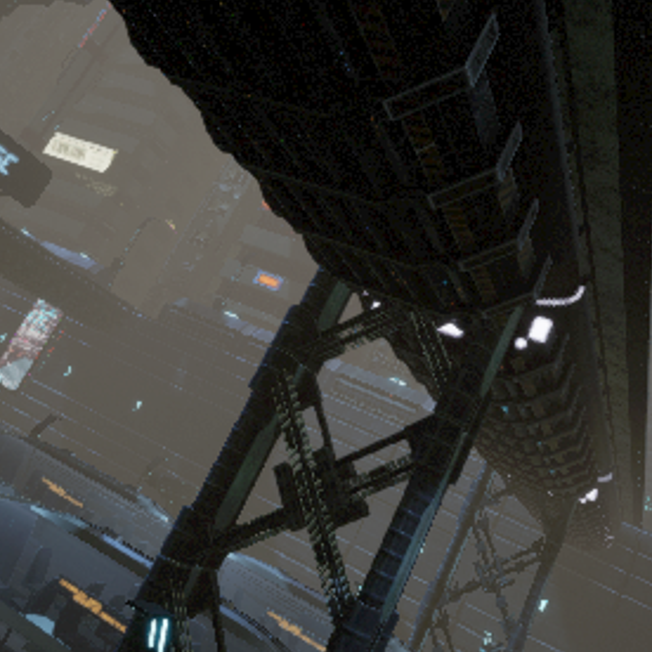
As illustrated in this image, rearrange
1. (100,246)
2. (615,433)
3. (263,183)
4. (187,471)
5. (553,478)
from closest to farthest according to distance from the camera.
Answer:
1. (263,183)
2. (553,478)
3. (615,433)
4. (187,471)
5. (100,246)

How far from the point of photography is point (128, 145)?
69.7m

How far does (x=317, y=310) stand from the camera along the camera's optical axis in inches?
428

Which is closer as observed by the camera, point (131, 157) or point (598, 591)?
point (598, 591)

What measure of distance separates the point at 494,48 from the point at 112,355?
43.3 m

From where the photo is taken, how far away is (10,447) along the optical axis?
85.7ft

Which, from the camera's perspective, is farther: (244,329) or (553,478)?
(244,329)

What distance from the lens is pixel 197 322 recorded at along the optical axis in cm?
4573

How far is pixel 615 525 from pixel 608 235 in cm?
2486

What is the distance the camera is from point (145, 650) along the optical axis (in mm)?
9621

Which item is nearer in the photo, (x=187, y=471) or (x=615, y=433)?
(x=615, y=433)

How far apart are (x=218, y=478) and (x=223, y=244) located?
5314cm

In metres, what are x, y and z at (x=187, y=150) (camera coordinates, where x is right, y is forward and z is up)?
(-13.18, 74.62, 17.41)

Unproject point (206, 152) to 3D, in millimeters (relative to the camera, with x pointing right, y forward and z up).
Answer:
(-11873, 77835, 17958)

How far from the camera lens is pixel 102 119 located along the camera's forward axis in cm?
7370

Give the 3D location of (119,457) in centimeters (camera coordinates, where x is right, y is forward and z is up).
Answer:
(-1110, 4365, -699)

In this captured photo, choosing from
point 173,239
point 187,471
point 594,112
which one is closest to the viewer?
point 594,112

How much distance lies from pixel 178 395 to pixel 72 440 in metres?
6.77

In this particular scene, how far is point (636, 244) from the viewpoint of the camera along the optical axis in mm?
9396

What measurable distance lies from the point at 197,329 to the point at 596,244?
3723 centimetres

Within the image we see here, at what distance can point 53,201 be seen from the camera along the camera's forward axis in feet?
237

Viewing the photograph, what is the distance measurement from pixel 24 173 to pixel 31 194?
1097 millimetres

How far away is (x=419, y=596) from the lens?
35.0m
